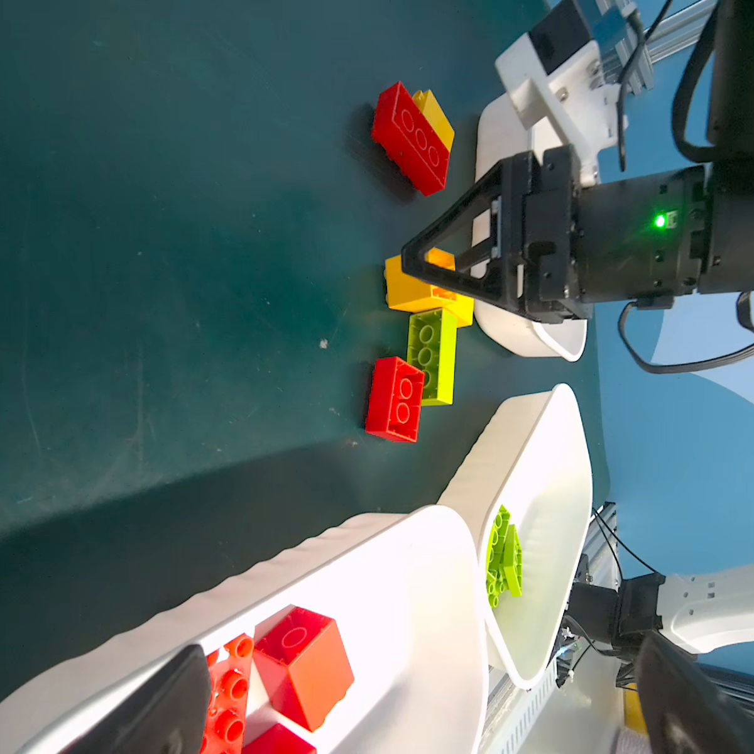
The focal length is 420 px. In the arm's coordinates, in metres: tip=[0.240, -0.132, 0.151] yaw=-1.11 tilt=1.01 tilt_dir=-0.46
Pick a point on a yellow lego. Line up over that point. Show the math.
Yellow lego: pixel (425, 100)
Where the gripper would land: (154, 555)
Offset right in the picture ≈ 0.163 m
Offset up in the picture ≈ 0.283 m
Picture right, in the arm's axes = (cos(yaw), sin(yaw)) = (cos(-1.11), sin(-1.11)) = (0.445, -0.896)
Picture up, in the arm's axes = (-sin(yaw), cos(yaw)) = (0.896, 0.445)
Move = offset right · picture right + offset up · picture up = 0.163 · (0.445, -0.896) + 0.283 · (0.896, 0.445) = (0.326, -0.020) m
Target = tip + move = (0.240, -0.132) + (0.326, -0.020) = (0.566, -0.152) m
Length of the move = √(0.326² + (-0.020)²) = 0.327 m
Already lined up (within 0.02 m)? 0.327 ≥ 0.02, so no
